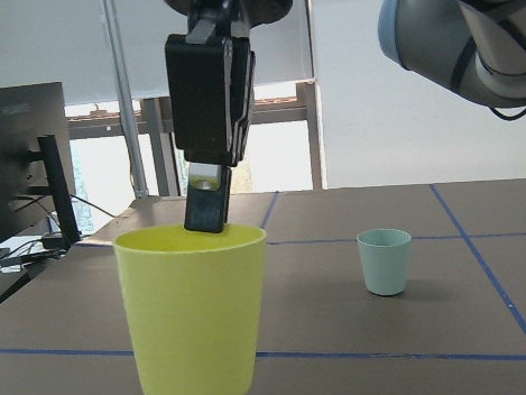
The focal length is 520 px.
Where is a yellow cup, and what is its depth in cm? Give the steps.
Location: (191, 285)
Endpoints: (127, 318), (258, 318)
Size in the image = 258 - 127 = 131 px
Real size ≈ 7.3 cm
Depth = focal length · real size / size in the image = 520 · 7.3 / 131 = 29.0 cm
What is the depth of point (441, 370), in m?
0.593
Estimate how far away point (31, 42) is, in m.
2.648
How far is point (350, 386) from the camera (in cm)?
58.1
